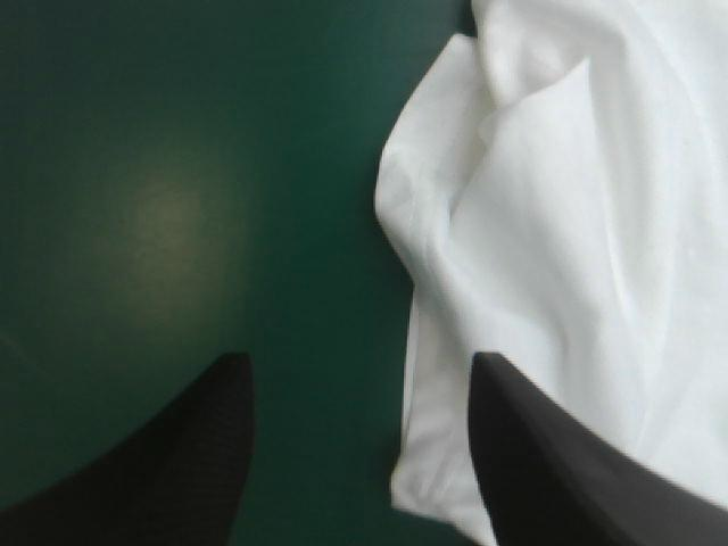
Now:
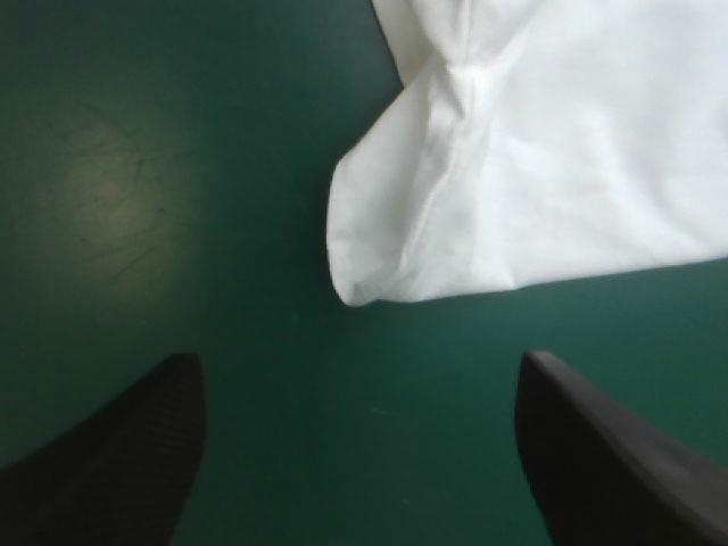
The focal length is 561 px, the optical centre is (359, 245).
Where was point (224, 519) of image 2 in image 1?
out of view
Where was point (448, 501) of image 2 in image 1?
out of view
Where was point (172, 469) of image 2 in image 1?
on the gripper
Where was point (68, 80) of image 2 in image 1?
[257, 459]
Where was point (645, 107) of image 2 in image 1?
out of view
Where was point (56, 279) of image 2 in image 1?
out of view
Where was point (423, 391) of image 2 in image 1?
out of view
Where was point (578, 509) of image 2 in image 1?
on the gripper
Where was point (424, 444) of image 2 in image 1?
out of view
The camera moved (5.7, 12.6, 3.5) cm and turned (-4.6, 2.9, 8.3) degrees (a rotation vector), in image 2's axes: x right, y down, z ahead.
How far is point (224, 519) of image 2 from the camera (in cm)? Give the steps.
In image 1: out of view, so can't triangulate
Depth by eye ≈ 22.8 cm
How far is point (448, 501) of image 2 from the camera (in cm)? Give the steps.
In image 1: out of view, so can't triangulate
Depth by eye ≈ 22.7 cm
